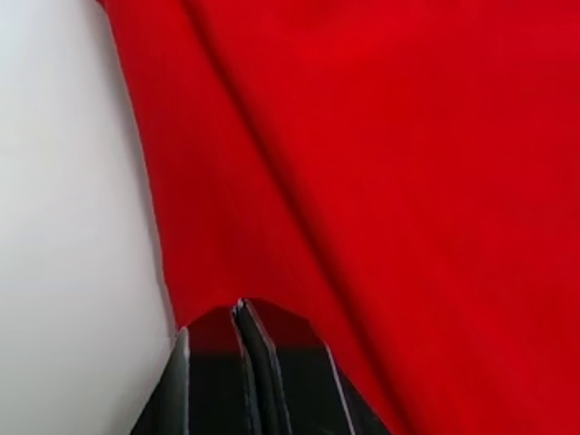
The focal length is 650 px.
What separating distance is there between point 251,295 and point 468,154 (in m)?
0.061

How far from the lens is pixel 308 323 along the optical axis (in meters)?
0.081

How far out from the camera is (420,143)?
0.139 metres

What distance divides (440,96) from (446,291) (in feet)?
0.182

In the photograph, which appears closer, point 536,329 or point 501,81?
point 536,329

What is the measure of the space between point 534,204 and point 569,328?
0.028m

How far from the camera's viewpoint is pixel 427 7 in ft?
0.555

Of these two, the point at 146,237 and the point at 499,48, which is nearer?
the point at 146,237

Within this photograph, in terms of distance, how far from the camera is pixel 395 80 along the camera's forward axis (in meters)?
0.151

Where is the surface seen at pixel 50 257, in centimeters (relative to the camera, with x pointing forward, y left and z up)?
(12.0, 4.6, -0.8)

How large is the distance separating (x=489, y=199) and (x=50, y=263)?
8.7 cm

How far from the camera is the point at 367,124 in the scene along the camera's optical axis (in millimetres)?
137

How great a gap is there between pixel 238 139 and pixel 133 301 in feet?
0.120

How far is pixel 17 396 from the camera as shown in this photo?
0.340 ft

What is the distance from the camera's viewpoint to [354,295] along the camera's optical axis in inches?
4.22

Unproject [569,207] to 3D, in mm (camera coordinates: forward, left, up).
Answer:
(137, -55, 2)

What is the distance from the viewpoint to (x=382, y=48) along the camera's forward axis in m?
0.156

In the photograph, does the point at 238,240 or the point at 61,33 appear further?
the point at 61,33

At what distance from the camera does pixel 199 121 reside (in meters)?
0.126

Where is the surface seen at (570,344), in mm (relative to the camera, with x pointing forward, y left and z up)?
(116, -48, -22)

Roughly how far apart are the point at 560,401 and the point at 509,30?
99mm
